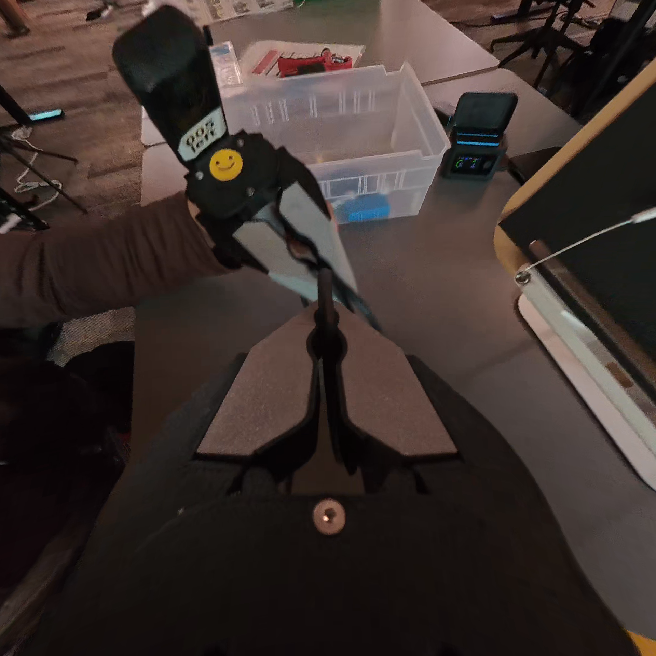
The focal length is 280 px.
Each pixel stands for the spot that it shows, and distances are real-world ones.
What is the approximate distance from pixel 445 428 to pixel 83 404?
512 mm

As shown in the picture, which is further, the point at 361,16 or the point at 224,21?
the point at 224,21

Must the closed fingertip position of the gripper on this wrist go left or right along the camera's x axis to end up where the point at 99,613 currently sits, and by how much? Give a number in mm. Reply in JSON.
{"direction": "left", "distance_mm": 32}

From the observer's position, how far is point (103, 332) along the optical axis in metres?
1.221

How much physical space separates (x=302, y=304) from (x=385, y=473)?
0.291 m

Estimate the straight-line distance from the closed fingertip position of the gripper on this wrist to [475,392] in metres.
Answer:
0.219

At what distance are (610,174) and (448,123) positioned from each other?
39.3cm

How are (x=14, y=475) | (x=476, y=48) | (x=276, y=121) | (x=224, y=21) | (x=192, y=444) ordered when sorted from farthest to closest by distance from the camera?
(x=224, y=21)
(x=476, y=48)
(x=276, y=121)
(x=14, y=475)
(x=192, y=444)

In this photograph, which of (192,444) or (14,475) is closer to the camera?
(192,444)

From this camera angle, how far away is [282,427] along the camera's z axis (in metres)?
0.070

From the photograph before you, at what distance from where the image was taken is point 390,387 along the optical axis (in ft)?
0.270

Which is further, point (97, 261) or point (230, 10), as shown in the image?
point (230, 10)

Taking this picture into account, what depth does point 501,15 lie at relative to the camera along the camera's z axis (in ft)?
7.762

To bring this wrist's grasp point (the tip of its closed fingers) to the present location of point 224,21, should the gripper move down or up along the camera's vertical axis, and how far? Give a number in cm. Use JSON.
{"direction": "up", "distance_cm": 86.4}

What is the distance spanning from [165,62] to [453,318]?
320 millimetres

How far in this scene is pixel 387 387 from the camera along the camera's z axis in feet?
0.271

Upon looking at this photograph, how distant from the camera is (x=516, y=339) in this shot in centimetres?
30.8

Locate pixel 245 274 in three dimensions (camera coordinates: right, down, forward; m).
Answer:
(-0.112, -0.073, 0.375)

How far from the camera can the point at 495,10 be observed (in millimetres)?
2537

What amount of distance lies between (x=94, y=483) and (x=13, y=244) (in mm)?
307

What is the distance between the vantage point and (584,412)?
271mm

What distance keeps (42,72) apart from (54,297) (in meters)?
3.940

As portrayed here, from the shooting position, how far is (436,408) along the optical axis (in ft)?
0.249

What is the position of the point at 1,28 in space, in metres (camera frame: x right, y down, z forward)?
(-3.716, -3.409, 3.129)

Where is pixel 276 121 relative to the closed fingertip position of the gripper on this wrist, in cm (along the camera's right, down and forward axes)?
(-8.3, -32.0, 29.2)

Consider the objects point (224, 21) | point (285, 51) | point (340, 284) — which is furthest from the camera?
point (224, 21)

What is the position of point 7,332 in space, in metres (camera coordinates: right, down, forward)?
(-1.195, 0.016, 1.026)
